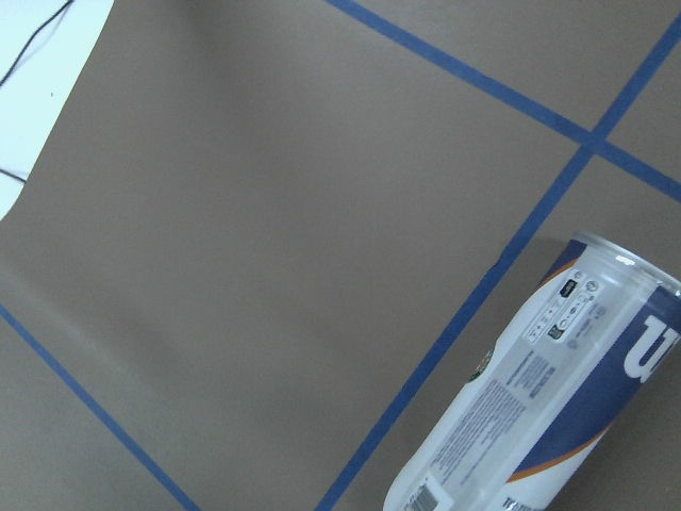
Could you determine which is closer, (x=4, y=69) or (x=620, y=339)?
(x=620, y=339)

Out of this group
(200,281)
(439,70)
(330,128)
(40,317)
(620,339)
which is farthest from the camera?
(40,317)

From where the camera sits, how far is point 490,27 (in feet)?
1.080

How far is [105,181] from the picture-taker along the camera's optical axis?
0.461 meters

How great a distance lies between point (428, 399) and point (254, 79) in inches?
11.08

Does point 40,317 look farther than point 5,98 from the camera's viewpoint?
No

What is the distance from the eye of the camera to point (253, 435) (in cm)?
39.5

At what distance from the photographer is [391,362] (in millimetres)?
352

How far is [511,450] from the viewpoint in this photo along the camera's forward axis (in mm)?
246

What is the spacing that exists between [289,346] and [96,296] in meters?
0.209

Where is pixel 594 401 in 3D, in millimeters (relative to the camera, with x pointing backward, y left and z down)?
(-236, -121, 69)

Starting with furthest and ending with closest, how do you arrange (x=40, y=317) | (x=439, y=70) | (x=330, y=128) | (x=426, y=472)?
(x=40, y=317)
(x=330, y=128)
(x=439, y=70)
(x=426, y=472)

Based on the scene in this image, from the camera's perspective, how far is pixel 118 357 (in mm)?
453

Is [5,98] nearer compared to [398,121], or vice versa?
[398,121]

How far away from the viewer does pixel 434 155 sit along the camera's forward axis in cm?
34.2

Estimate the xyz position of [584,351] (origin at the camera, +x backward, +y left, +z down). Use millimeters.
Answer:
(-236, -116, 45)

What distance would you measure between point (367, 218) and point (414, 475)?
0.174 meters

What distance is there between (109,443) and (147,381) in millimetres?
76

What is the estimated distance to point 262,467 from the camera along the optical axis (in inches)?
15.42

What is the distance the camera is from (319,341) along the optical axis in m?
0.374

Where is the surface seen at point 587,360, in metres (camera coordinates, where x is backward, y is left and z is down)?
(-0.235, -0.118, 0.049)

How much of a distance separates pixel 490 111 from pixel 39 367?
48.0 centimetres

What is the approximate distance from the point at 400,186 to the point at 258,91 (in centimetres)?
14.6
